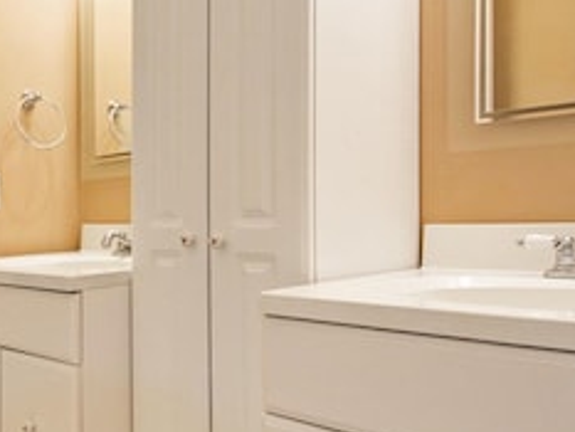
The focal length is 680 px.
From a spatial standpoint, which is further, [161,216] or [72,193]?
[72,193]

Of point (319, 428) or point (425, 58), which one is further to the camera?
point (425, 58)

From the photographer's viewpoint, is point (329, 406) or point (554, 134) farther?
point (554, 134)

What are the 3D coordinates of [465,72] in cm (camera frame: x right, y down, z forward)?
(33, -29, 150)

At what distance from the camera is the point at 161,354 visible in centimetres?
142

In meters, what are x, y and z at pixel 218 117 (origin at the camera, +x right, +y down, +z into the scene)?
(-0.15, -0.20, 1.36)

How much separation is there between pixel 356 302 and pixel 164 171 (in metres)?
0.60

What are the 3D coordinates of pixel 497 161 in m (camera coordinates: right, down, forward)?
(0.38, -0.11, 1.47)

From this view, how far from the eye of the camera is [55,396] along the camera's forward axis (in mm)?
1378

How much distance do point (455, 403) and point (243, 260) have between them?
51 centimetres

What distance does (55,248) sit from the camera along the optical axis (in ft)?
6.83

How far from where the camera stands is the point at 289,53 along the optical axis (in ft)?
4.13

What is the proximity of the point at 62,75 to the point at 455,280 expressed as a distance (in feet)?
4.51

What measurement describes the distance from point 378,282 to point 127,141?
1.00 meters

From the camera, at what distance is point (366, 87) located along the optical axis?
1.38m

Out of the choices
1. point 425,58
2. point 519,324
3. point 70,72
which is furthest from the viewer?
point 70,72

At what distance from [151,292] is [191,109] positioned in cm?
40

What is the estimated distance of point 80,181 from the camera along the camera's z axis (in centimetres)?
214

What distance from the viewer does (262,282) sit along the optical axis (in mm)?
1286

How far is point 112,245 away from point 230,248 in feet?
2.50

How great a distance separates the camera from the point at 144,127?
4.81ft

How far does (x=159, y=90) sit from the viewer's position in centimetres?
145

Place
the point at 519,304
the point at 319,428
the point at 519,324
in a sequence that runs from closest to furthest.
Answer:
the point at 519,324, the point at 319,428, the point at 519,304
